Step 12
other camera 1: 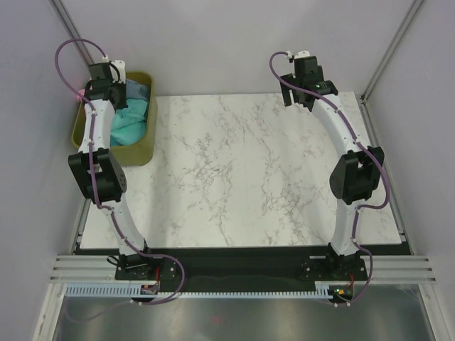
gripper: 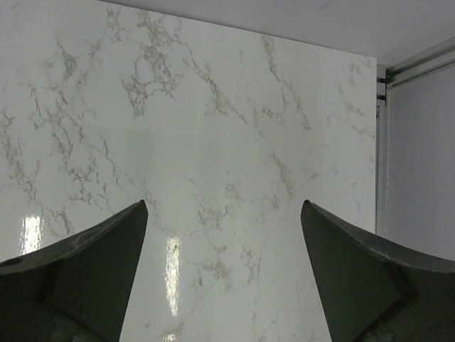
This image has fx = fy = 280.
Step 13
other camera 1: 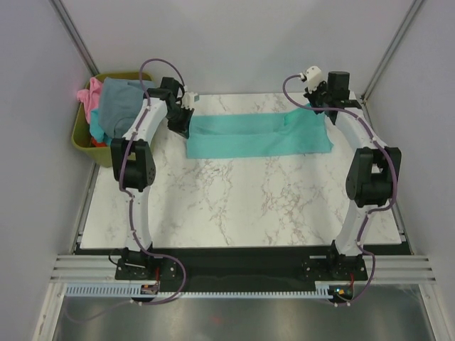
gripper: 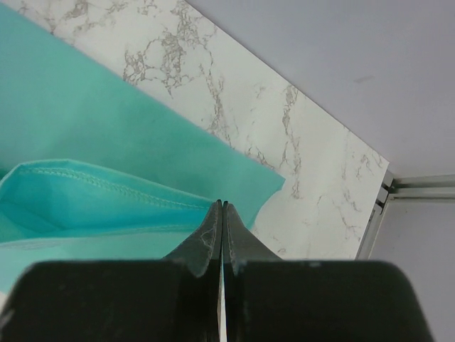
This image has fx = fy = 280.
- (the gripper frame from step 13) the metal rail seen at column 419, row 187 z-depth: 42.3 centimetres
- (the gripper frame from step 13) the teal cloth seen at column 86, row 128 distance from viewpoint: 27.6 centimetres
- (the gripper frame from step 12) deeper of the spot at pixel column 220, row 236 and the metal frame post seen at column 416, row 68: the metal frame post seen at column 416, row 68
